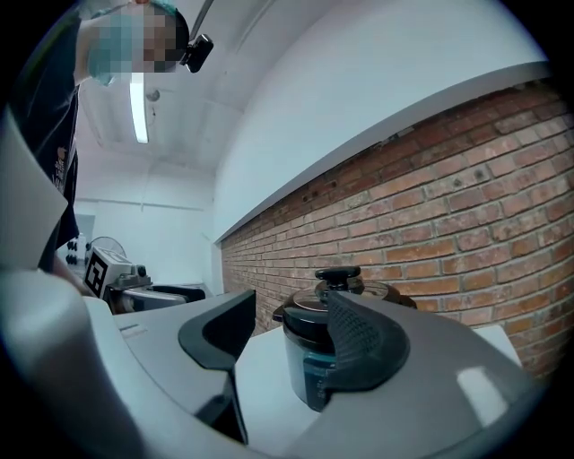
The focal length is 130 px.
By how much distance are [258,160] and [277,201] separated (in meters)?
0.365

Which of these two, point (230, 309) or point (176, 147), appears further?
point (176, 147)

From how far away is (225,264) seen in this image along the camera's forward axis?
213.6cm

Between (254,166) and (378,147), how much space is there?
869 mm

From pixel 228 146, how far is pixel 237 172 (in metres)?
1.149

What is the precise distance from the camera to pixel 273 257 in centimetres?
96.2

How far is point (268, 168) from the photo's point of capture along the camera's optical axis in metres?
0.815

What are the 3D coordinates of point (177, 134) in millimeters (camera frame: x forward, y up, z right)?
(1692, 1628, -1961)

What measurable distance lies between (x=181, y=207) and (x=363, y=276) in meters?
3.061

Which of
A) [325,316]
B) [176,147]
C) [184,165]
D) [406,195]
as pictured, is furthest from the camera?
[184,165]

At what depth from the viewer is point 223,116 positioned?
160.9cm

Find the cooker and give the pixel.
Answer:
(305, 364)

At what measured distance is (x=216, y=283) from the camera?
2.288 metres

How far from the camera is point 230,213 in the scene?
144.3 cm

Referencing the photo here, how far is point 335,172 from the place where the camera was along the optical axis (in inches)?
23.31

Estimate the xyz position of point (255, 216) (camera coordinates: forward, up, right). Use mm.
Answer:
(1253, 101, -315)

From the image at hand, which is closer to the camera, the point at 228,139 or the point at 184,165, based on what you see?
the point at 228,139

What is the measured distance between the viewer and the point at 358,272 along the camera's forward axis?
248mm
